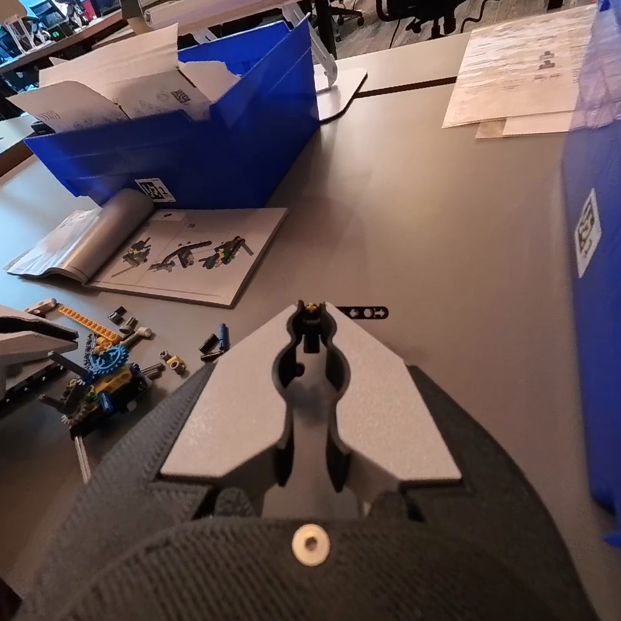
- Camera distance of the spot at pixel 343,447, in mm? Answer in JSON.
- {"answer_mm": 68}
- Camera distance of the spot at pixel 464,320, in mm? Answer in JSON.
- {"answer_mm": 190}
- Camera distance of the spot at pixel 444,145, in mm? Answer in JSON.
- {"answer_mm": 319}
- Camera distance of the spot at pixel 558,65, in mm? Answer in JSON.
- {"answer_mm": 354}
